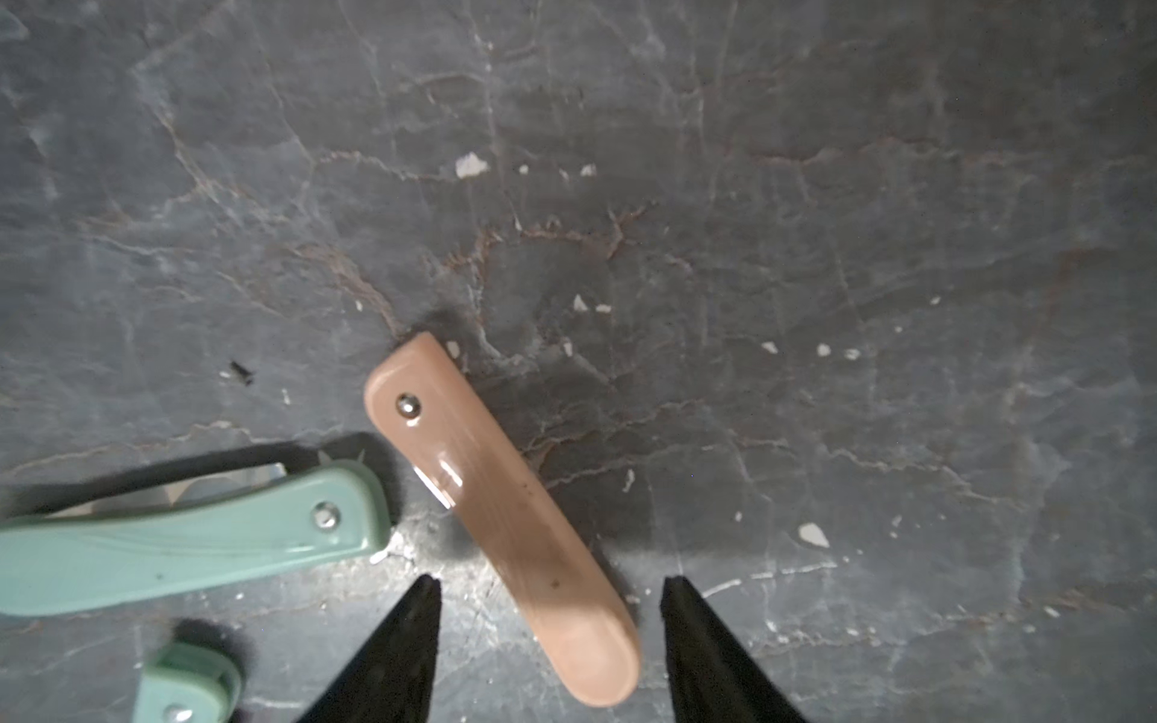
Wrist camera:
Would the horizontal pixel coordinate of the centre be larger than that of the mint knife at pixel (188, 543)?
yes
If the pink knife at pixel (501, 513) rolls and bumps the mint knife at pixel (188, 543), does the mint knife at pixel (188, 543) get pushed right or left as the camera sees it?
left
